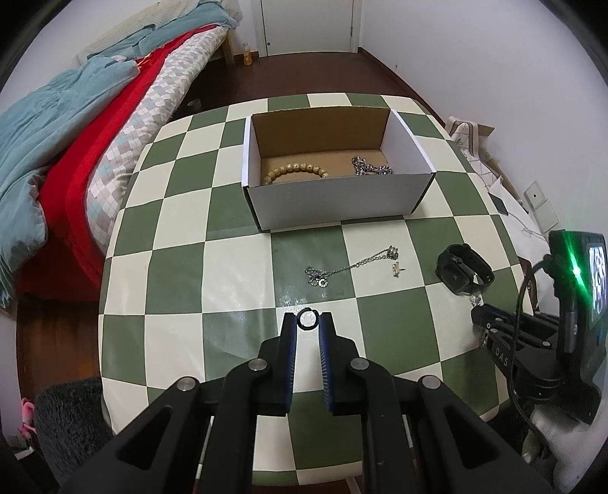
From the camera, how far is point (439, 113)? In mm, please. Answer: 940 mm
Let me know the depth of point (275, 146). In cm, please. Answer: 27.5 cm
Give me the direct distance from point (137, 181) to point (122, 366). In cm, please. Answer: 28.0 cm
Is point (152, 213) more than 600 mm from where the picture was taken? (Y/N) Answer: N
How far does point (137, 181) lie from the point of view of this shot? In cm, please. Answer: 29.2 cm
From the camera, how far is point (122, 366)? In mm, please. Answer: 181 mm
